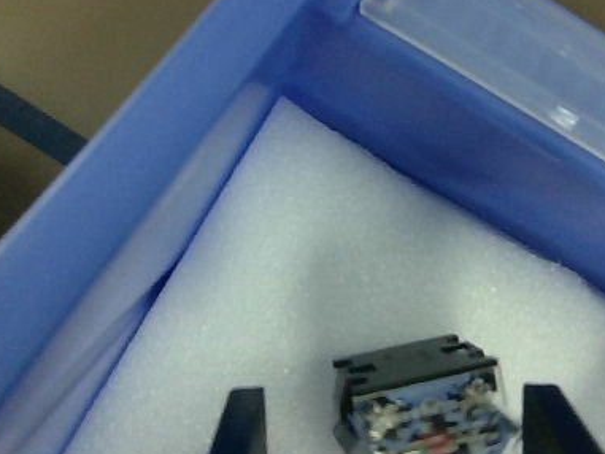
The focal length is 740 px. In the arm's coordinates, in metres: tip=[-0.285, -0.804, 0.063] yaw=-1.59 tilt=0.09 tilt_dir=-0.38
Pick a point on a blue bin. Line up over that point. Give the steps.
Blue bin: at (364, 16)
Going straight down, the gripper lands at: (389, 411)
Offset right in the picture ≈ -0.005 m
Offset up in the picture ≈ 0.086 m
Picture right, in the arm's axes = (cos(yaw), sin(yaw)) = (cos(-1.59), sin(-1.59)) = (-0.019, -1.000)
Picture up, in the arm's axes = (-sin(yaw), cos(yaw)) = (1.000, -0.019)
Move = offset right × picture right + offset up × picture up = -0.005 × (-0.019, -1.000) + 0.086 × (1.000, -0.019) = (0.086, 0.003) m
New position = tip + move = (-0.285, -0.804) + (0.086, 0.003) = (-0.199, -0.801) m
Length of the move = √(0.086² + 0.003²) = 0.086 m
Lined up before moving (within 0.02 m)? 0.086 ≥ 0.02, so no
